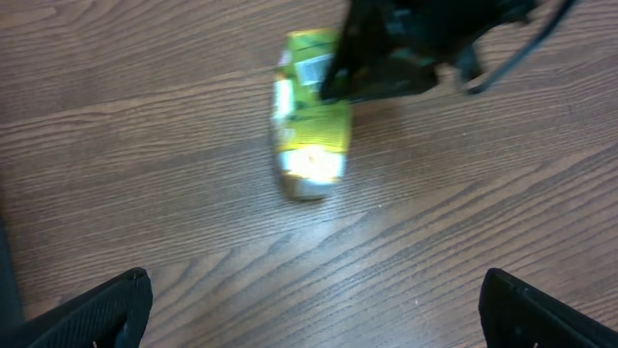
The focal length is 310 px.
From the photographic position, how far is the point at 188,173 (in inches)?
10.86

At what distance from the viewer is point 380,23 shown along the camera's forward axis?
15.4 centimetres

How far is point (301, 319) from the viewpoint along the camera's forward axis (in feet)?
0.811

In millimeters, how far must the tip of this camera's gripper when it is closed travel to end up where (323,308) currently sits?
172

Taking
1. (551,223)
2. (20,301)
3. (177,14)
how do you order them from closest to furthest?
1. (20,301)
2. (551,223)
3. (177,14)

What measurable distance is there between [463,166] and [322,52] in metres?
0.168

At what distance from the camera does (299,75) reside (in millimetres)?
231

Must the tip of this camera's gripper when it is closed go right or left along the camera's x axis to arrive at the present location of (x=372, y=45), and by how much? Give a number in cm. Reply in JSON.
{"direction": "right", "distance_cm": 3.4}

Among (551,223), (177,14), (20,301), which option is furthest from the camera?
(177,14)

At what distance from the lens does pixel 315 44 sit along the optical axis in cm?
23.2

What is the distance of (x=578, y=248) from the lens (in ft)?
0.898

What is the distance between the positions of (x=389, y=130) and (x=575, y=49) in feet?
0.759

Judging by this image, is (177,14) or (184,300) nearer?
(184,300)

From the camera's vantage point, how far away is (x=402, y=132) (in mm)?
296

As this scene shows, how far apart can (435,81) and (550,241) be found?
0.193 metres

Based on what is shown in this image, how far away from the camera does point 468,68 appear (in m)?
0.191

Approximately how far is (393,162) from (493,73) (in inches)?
5.79

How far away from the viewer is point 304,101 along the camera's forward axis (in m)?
0.231

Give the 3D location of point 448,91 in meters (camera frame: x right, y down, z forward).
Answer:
(0.138, -0.083, 0.311)

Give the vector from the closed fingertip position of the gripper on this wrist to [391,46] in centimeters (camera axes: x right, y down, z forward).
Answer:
(4.1, -9.7, 6.0)

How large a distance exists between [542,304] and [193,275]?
24.1 cm

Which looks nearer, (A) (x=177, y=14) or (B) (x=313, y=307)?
(B) (x=313, y=307)

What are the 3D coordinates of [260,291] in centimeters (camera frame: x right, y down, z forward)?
(-4.0, 9.3, 25.2)

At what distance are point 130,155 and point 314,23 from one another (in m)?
0.221

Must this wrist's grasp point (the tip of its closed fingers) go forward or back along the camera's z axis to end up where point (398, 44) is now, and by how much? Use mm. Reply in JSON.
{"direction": "forward", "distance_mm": 59}

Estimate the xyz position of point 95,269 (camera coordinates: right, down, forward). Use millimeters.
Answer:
(-173, 76, 250)

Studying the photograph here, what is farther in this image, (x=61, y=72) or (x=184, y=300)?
(x=61, y=72)
